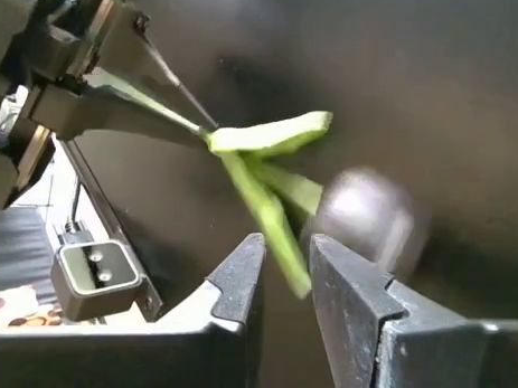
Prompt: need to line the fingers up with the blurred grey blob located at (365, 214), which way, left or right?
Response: right

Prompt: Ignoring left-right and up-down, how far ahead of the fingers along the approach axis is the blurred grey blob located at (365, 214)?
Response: approx. 0.029 m

